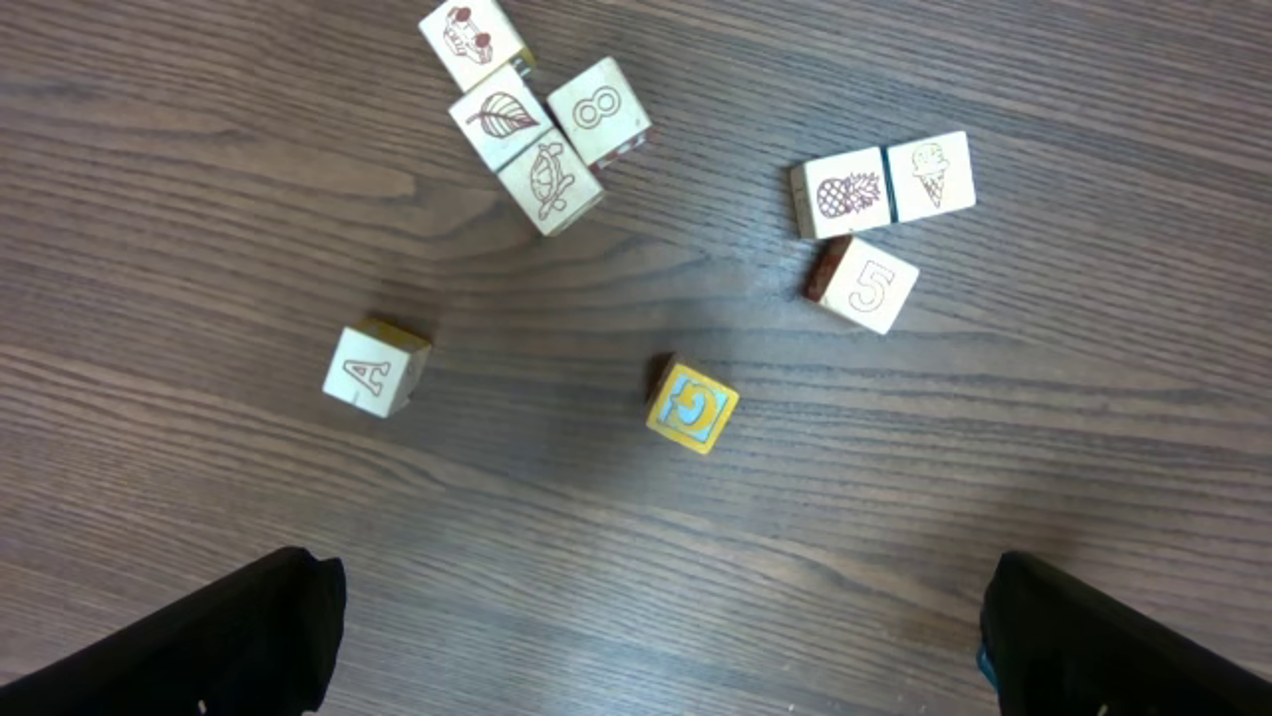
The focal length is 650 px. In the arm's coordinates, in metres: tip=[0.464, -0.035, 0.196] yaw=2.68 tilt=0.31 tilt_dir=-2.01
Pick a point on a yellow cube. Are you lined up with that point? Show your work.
Yellow cube: at (696, 400)
Spot straight below the gripper: (640, 368)
Gap right in the image ≈ 0.023 m
Gap up in the image ≈ -0.009 m
Image right, in the arm's axes = (cos(yaw), sin(yaw)) = (cos(2.68), sin(2.68)) = (-0.895, 0.445)
Image up, in the arm's axes = (-sin(yaw), cos(yaw)) = (-0.445, -0.895)
Move = gap right × image right + gap up × image up = 0.023 × (-0.895, 0.445) + (-0.009) × (-0.445, -0.895) = (-0.017, 0.018) m
New position = tip + move = (0.464, -0.035) + (-0.017, 0.018) = (0.447, -0.017) m
Length of the move = √((-0.017)² + 0.018²) = 0.025 m
Lined up (within 0.02 m)? 0.025 ≥ 0.02, so no
